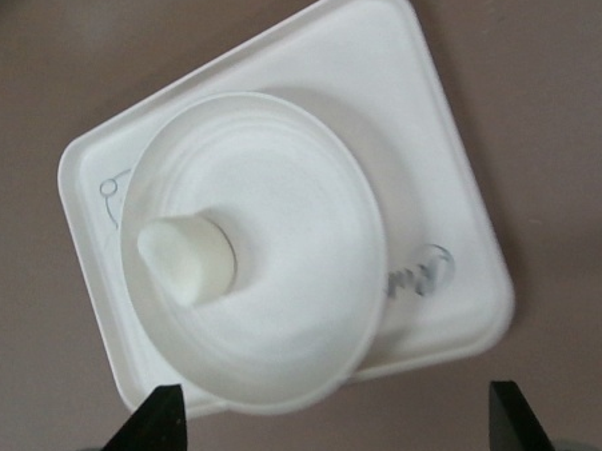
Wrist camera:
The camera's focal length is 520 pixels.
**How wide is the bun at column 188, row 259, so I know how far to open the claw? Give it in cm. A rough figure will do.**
The bun at column 188, row 259: about 5 cm.

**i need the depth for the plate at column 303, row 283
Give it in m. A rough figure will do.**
That's 0.32 m.

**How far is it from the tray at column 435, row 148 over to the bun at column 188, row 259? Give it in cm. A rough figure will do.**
Roughly 15 cm in a straight line.

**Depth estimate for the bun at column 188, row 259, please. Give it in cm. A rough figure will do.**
I'd estimate 30 cm.

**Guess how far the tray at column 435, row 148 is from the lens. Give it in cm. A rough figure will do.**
29 cm.

